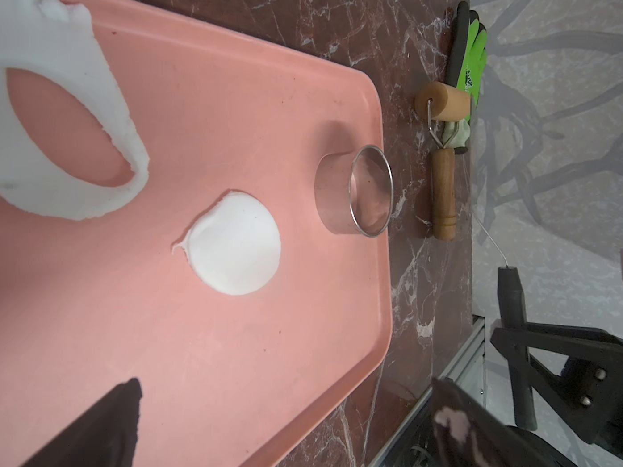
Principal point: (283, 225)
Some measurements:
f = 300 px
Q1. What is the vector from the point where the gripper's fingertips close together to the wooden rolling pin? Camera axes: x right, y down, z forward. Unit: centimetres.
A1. (21.4, -10.6, 30.7)

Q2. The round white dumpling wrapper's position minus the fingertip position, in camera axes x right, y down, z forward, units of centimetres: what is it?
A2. (-3.0, -4.1, 9.5)

